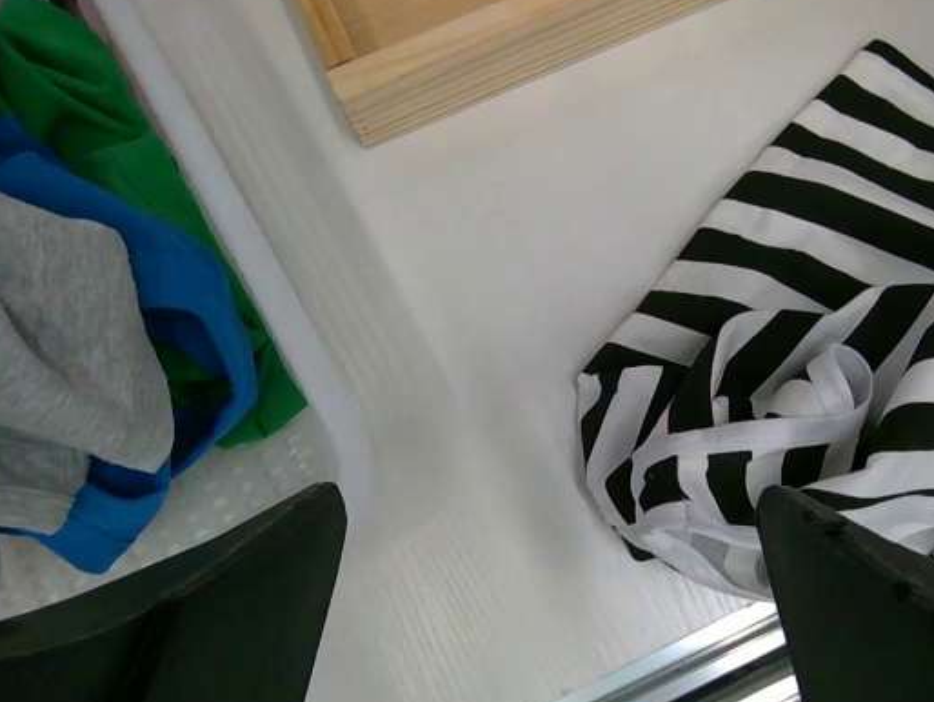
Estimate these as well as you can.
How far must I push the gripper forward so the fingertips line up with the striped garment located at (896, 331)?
15.4 centimeters
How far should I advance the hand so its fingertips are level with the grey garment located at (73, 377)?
8.0 centimeters
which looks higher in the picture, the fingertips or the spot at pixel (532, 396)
the spot at pixel (532, 396)
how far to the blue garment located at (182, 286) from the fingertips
20.2 centimeters
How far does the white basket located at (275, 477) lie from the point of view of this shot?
35.5 centimeters
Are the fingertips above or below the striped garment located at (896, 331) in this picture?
below
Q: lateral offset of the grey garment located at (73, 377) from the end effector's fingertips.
16.4 centimeters left
